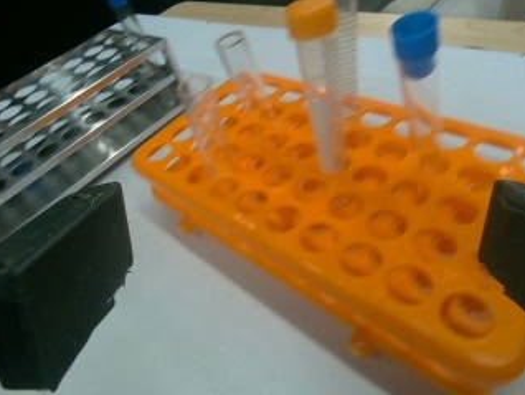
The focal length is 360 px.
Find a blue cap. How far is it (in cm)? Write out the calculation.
Position in the image: (416, 27)
Opposite edges: (393, 44), (438, 44)
Size in pixels = 438 - 393 = 45 px
Actual size ≈ 1.6 cm
Distance = focal length × actual size / size in pixels = 360 × 1.6 / 45 = 12.8 cm
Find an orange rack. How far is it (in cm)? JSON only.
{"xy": [362, 233], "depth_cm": 16.5}
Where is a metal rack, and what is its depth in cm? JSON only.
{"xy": [122, 81], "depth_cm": 32.2}
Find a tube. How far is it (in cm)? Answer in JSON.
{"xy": [311, 17], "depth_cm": 14.0}
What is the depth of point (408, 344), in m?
0.140
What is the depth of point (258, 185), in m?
0.201
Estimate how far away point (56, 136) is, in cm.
29.6
